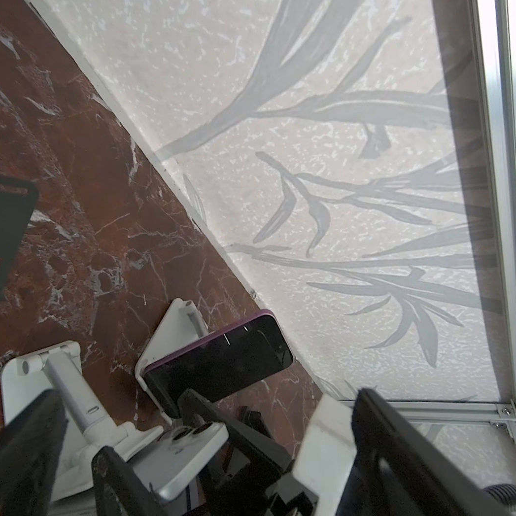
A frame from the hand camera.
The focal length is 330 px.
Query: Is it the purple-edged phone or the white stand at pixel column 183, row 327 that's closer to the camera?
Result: the purple-edged phone
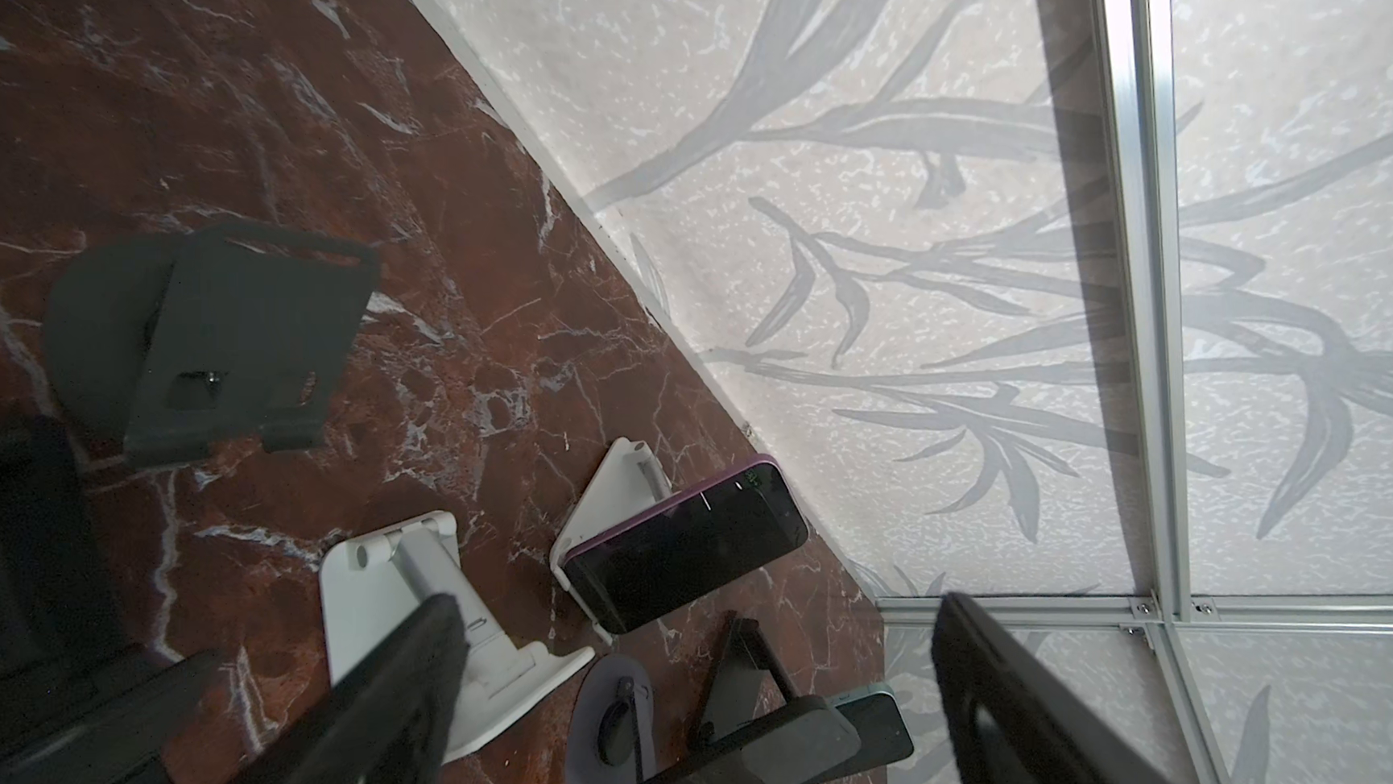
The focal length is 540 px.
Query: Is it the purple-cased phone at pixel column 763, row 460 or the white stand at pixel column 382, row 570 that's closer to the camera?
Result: the white stand
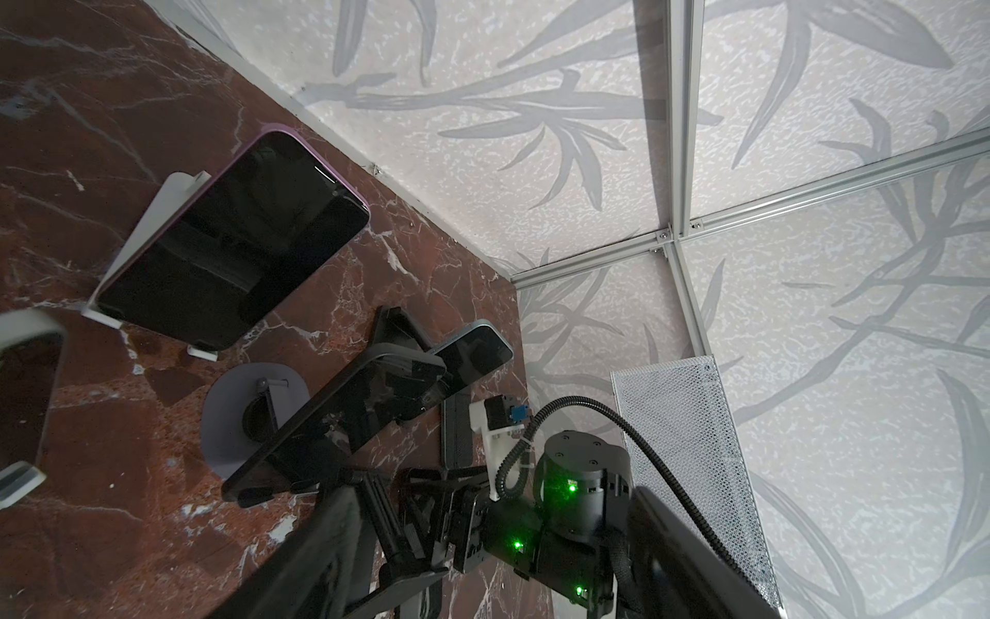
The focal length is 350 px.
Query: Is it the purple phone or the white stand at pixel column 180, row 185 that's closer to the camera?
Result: the purple phone
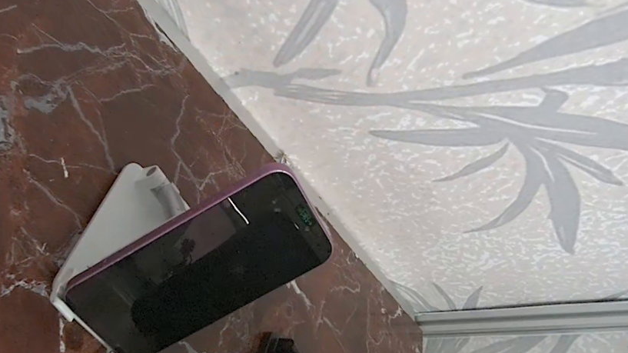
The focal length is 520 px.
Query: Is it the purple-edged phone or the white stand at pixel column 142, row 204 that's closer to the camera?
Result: the purple-edged phone
